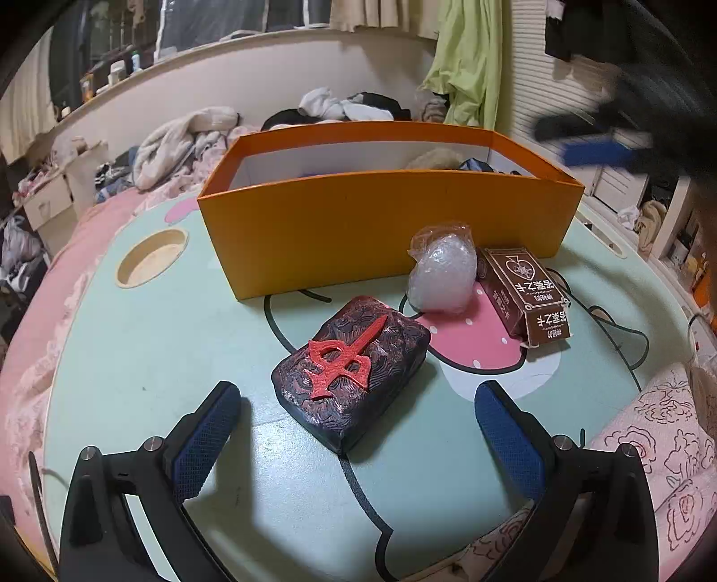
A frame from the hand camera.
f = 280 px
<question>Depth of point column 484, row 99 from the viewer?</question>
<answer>74.5 cm</answer>
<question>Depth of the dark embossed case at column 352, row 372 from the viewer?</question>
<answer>9.5 cm</answer>
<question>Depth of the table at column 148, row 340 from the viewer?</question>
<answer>13.4 cm</answer>
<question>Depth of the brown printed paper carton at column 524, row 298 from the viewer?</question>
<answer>12.4 cm</answer>
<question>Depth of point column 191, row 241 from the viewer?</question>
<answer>20.2 cm</answer>
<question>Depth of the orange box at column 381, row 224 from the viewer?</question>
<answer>13.5 cm</answer>
